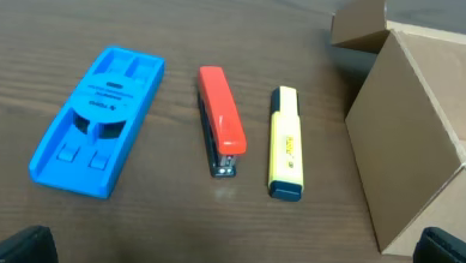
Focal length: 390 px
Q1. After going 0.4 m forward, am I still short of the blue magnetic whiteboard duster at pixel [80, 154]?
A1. no

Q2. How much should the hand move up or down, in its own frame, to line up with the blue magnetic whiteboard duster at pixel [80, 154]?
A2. 0.07 m down

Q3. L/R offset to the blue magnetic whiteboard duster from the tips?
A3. 0.10 m to the left

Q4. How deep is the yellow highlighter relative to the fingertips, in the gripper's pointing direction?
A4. 0.18 m

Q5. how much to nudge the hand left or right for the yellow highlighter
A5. 0.04 m to the right

